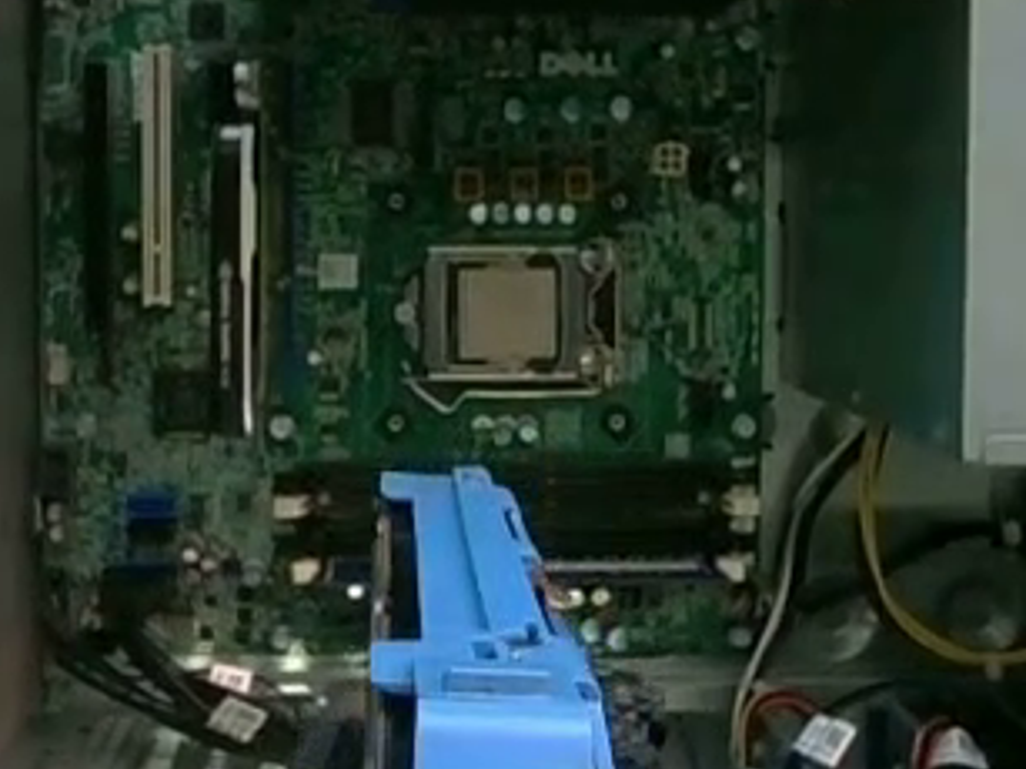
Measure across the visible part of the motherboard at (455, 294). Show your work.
Real span ≈ 24.4 cm
Endpoints: (41, 294), (763, 294)
Apparent span = 763 − 41 = 722 px
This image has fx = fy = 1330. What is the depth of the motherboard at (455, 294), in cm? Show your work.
Distance from the camera = focal length × real span / apparent span = 1330 × 24.4 / 722 = 44.9 cm
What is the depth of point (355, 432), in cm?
44.8
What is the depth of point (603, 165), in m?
0.446
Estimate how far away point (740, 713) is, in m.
0.439
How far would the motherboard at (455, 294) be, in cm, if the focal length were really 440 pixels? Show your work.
Distance from the camera = focal length × real span / apparent span = 440 × 24.4 / 722 = 14.9 cm
